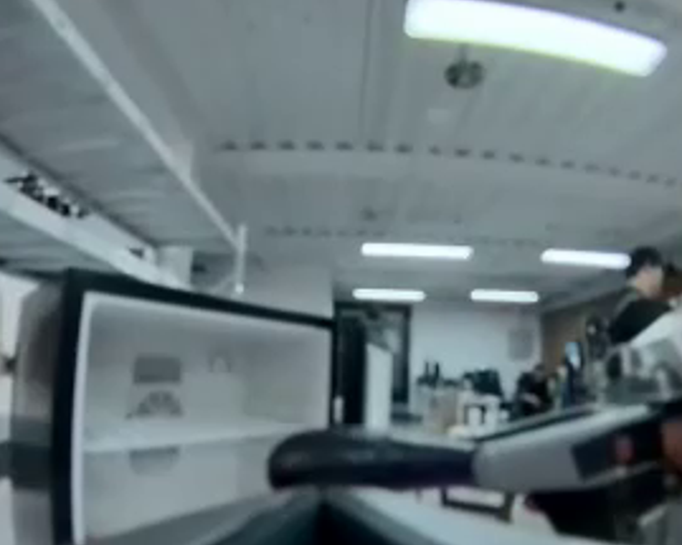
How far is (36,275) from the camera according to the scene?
116.6 centimetres

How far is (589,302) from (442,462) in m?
6.152

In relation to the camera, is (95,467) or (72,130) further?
(72,130)

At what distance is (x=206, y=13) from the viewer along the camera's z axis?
172.5 centimetres

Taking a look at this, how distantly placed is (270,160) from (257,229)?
1631 mm

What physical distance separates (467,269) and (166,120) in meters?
4.194

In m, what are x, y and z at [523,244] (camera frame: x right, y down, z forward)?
(2.312, -0.371, 4.646)

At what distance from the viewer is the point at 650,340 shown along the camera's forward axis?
20.2 centimetres

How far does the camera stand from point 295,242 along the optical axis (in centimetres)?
466.6

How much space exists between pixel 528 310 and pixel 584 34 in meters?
4.820

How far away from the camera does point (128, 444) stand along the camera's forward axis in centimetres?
35.9

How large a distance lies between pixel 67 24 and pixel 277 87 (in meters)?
1.809

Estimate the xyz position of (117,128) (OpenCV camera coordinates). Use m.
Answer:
(-0.665, -0.448, 1.017)

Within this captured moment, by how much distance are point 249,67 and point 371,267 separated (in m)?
3.509

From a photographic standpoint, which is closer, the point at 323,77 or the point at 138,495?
the point at 138,495

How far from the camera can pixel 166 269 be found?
2249 mm

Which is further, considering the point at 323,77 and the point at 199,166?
the point at 199,166

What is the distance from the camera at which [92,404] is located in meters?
0.473

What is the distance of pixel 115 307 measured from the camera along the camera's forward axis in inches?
13.72

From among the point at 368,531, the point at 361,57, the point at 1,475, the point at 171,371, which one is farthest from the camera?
the point at 361,57

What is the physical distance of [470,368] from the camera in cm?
534.5

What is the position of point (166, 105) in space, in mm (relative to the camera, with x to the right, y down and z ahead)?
(-1037, -1027, 2086)

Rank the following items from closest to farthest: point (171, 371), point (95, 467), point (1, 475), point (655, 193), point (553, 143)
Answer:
point (95, 467), point (171, 371), point (1, 475), point (553, 143), point (655, 193)
